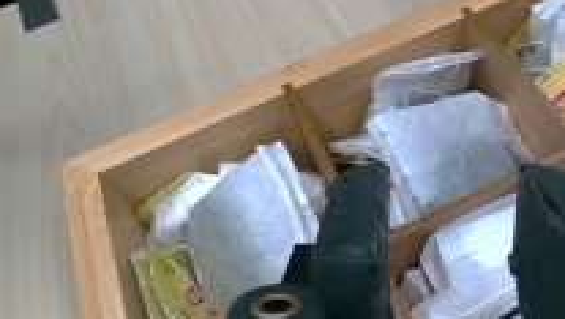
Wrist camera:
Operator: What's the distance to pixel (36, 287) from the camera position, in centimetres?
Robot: 28.3 centimetres
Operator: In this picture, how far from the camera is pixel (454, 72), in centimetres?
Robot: 20.1 centimetres
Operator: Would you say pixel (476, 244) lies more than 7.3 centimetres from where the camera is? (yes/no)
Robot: Yes
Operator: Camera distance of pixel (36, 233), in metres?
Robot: 0.301 metres
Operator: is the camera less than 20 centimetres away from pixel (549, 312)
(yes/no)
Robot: Yes
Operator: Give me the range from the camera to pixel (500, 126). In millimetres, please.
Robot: 194 millimetres
